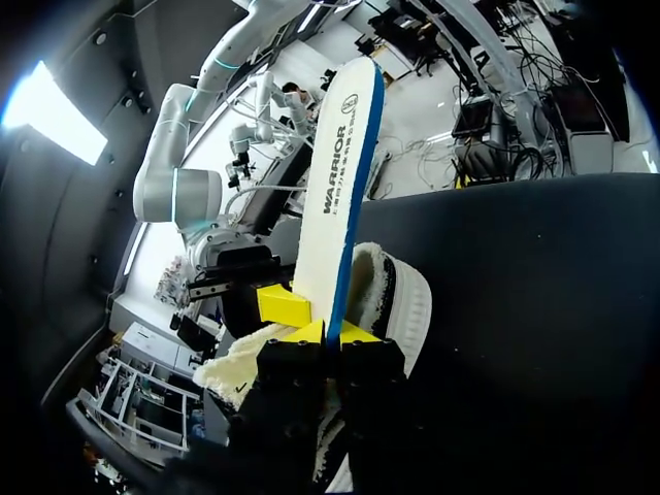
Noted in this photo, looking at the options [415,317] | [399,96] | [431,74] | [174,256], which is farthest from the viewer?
[174,256]

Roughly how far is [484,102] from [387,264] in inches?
42.86

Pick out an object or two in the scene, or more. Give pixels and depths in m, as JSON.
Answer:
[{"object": "insole", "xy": [336, 175], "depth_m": 0.106}]

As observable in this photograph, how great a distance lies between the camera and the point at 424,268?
6.34 inches

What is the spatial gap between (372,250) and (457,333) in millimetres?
81

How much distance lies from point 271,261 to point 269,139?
1288 millimetres

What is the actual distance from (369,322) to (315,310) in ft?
0.11

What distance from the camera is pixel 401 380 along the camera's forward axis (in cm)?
7.1

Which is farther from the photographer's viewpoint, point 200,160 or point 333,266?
point 200,160

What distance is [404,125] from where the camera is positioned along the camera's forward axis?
6.539 feet

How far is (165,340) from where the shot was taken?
298.6 cm

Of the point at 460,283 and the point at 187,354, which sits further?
the point at 187,354

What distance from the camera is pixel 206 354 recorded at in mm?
2606

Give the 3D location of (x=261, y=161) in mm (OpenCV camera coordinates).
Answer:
(-1268, -1460, 3580)

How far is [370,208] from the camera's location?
266mm

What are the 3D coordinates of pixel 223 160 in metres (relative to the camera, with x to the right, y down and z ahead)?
(-2.144, -1.624, 3.699)

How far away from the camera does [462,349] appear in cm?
10.4

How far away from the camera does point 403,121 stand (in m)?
2.06
